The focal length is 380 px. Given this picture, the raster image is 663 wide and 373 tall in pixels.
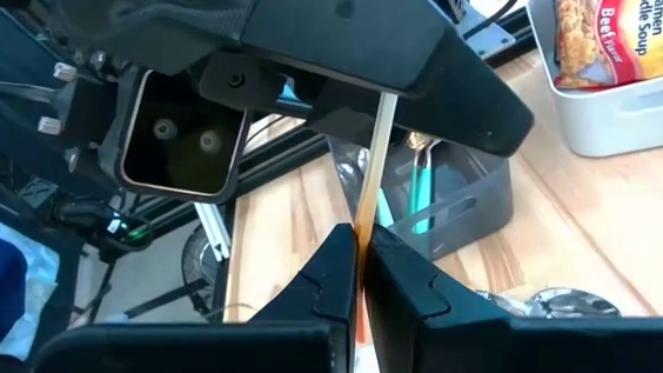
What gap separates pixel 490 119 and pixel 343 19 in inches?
1.59

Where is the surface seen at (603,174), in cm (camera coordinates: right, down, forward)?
(23.8, -1.0, 33.2)

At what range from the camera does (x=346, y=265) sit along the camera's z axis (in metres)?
0.080

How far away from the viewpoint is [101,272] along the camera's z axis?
243.7cm

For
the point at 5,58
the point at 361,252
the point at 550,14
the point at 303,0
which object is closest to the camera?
the point at 303,0

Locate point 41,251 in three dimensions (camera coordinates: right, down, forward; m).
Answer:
(-1.799, 0.402, 2.345)

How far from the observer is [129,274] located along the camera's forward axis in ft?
7.076

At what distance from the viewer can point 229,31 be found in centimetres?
7.2

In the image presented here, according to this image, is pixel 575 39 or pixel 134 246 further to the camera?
pixel 134 246

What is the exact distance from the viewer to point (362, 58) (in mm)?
73

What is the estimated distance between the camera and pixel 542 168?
0.365 meters

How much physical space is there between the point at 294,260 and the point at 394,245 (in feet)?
1.211

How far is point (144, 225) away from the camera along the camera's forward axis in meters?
0.653

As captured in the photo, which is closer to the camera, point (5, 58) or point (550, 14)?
point (550, 14)

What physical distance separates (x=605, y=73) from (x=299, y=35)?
0.408m

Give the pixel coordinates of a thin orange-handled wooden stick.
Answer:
(369, 171)

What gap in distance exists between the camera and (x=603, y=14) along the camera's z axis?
0.343 metres

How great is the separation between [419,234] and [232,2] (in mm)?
278
